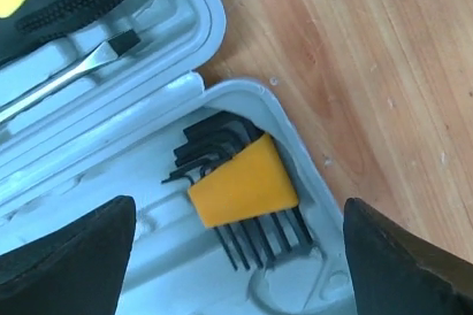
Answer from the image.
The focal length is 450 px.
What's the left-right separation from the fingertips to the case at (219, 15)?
The sideways correction needed to align the end effector with the case at (219, 15) is 0.5 centimeters left.
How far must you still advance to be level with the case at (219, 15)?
The forward offset of the case at (219, 15) from the gripper's fingertips along the gripper's pointing direction is 3.5 centimeters.
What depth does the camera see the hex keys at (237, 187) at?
Seen from the camera, the hex keys at (237, 187) lie at a depth of 16.3 centimeters.
